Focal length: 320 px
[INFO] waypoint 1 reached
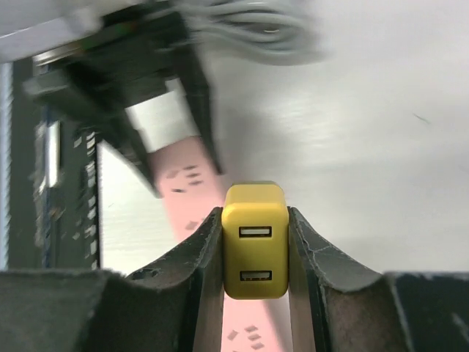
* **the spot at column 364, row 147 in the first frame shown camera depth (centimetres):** 24.8
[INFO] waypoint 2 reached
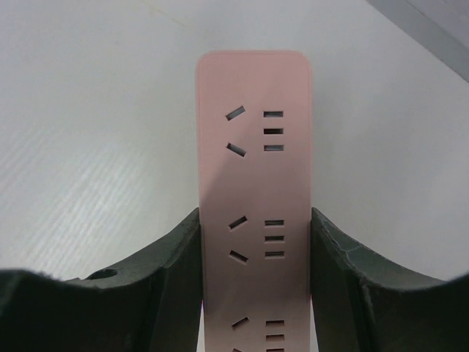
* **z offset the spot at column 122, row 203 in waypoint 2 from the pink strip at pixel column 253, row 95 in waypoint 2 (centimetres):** 8.4
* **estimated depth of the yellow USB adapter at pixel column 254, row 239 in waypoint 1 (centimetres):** 12.0
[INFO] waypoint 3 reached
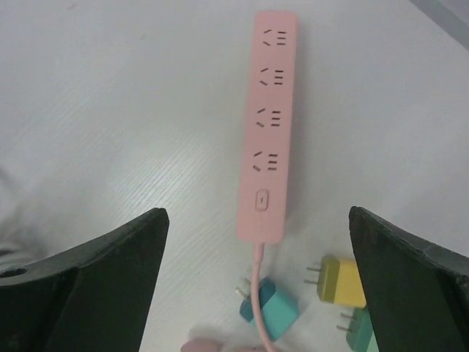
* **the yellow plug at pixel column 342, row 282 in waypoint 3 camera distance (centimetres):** 29.3
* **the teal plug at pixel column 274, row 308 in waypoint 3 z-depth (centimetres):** 29.9
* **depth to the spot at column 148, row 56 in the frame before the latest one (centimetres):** 20.5
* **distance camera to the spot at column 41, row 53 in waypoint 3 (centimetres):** 37.1
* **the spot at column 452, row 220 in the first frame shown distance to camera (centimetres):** 21.9
